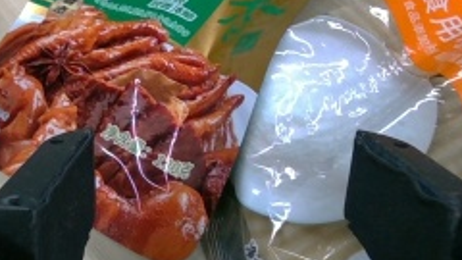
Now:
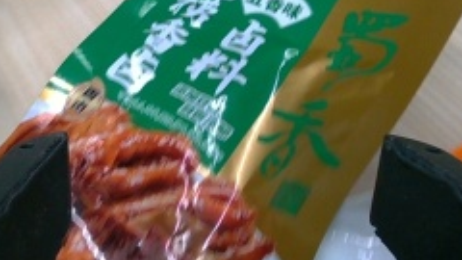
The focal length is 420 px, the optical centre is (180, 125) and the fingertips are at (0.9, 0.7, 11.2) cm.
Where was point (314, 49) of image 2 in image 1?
out of view
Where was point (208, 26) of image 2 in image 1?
out of view
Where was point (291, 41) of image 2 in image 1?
out of view
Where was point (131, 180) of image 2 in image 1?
[110, 54]
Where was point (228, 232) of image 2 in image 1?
[197, 85]
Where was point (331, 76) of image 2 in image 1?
out of view
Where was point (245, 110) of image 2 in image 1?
[206, 1]
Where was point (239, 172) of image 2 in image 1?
[204, 44]
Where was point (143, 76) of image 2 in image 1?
out of view
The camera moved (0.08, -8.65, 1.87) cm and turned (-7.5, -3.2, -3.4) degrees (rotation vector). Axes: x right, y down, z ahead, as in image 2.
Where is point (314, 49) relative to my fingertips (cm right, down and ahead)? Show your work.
Match in image 1: out of view, so can't triangulate
Estimated depth ≈ 20.5 cm
Right of the camera = (x − centre x) × depth ÷ focal length = (314 − 180) × 20.5 ÷ 420 = 6.5 cm
Down from the camera = (y − centre y) × depth ÷ focal length = (49 − 125) × 20.5 ÷ 420 = -3.7 cm
Offset = (right, down, depth) − fingertips = (6.5, -3.7, 20.5) − (0.9, 0.7, 11.2) = (5.6, -4.4, 9.3) cm
Between the fingers? no
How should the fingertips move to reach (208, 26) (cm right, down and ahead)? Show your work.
Match in image 1: out of view, so can't triangulate
Estimated depth ≈ 22.5 cm
Right of the camera = (x − centre x) × depth ÷ focal length = (208 − 180) × 22.5 ÷ 420 = 1.5 cm
Down from the camera = (y − centre y) × depth ÷ focal length = (26 − 125) × 22.5 ÷ 420 = -5.3 cm
Offset = (right, down, depth) − fingertips = (1.5, -5.3, 22.5) − (0.9, 0.7, 11.2) = (0.6, -6.0, 11.3) cm
Between the fingers? no
